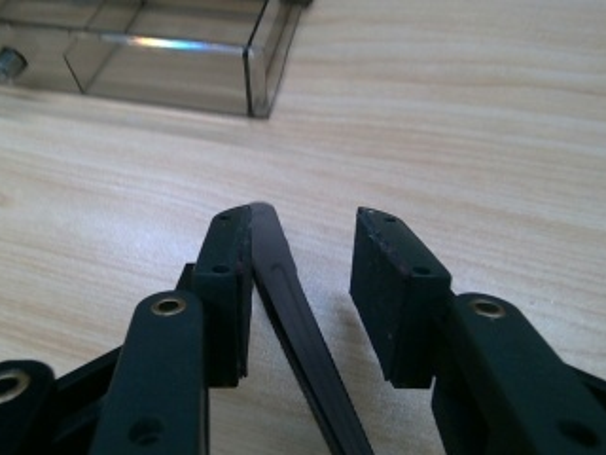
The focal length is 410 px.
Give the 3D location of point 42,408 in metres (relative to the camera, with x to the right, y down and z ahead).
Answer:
(-0.033, 0.023, 0.050)

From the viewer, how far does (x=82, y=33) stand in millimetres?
138

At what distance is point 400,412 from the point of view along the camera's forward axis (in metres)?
0.104

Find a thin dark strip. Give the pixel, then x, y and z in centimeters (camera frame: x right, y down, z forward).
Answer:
(296,306), at (-0.2, 1.9, 10.0)

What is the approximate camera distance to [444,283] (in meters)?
0.072

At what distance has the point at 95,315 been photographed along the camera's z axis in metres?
0.114

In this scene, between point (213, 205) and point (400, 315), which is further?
point (213, 205)

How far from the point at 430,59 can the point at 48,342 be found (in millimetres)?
180

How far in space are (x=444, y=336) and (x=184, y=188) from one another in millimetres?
100

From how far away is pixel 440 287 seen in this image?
0.238 ft

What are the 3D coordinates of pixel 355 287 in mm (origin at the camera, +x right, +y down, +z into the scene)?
(12, 14, 97)

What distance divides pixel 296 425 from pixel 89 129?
0.131m

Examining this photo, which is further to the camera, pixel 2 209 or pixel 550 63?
pixel 550 63

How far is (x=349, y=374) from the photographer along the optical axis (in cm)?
10.0

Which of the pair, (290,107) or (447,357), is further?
(290,107)

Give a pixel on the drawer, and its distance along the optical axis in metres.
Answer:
(156,65), 0.144 metres

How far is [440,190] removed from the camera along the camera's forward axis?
14.3 cm

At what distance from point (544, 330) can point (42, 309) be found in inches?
5.60

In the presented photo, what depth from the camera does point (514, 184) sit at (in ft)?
0.479
